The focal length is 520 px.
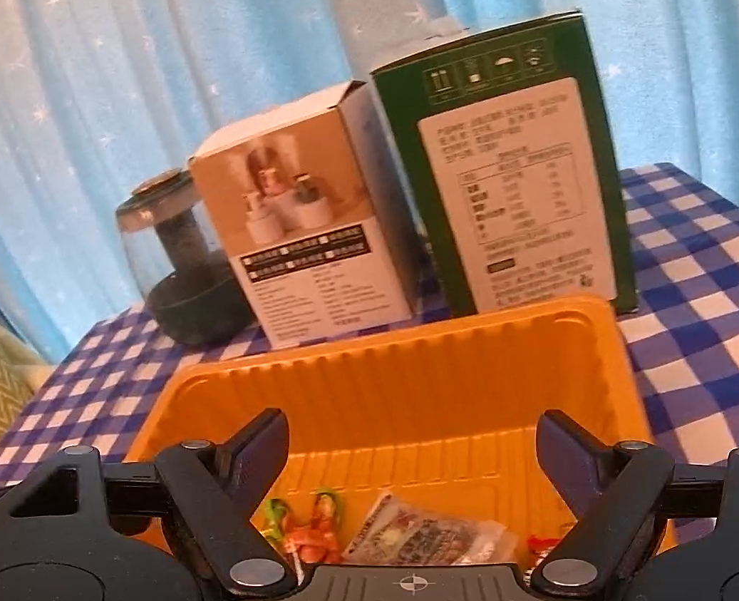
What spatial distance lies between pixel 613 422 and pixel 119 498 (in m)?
0.184

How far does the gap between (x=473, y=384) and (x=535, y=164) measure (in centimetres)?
13.2

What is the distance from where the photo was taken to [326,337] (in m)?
0.465

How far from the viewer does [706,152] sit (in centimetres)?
56.0

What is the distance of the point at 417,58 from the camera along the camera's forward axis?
0.269 metres

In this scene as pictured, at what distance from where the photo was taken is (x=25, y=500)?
68mm

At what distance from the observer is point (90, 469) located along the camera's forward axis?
0.257 feet

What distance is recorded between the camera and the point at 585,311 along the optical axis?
9.91 inches

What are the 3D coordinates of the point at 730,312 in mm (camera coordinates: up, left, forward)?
(-9, -239, 297)

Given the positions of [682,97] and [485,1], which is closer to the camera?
[682,97]

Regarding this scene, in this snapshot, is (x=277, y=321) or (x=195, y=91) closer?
(x=277, y=321)

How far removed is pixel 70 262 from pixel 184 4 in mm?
666

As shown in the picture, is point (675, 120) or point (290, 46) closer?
point (675, 120)

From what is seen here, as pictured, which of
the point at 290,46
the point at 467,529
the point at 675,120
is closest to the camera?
the point at 467,529

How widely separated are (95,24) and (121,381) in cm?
57.1

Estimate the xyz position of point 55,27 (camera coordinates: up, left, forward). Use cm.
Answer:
(45.4, 54.2, 70.7)

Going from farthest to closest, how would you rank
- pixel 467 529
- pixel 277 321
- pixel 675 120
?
pixel 675 120 > pixel 277 321 > pixel 467 529

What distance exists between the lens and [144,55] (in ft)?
2.267

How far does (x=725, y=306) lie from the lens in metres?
0.302

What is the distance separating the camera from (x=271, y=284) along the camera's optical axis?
17.61 inches

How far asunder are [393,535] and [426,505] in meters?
0.044

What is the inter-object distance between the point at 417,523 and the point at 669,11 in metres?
0.552

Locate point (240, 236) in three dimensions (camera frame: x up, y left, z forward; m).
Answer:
(0.052, 0.106, 0.428)
